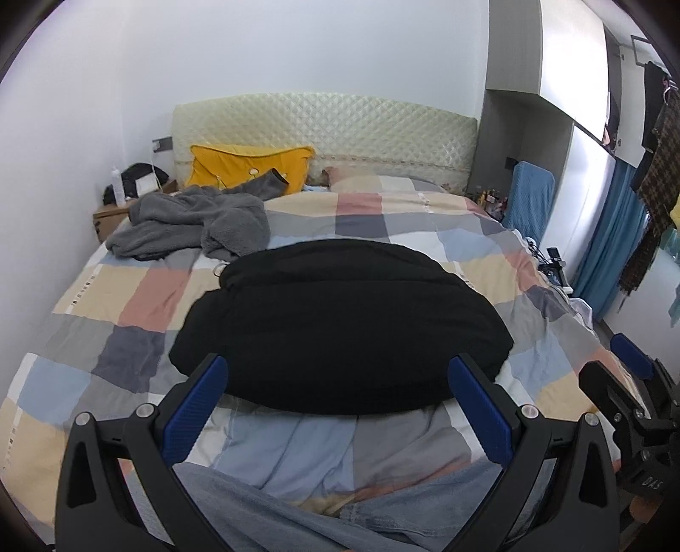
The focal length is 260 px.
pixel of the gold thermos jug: not in view
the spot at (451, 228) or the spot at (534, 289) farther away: the spot at (451, 228)
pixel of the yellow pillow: (247, 163)
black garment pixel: (340, 322)
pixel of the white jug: not visible
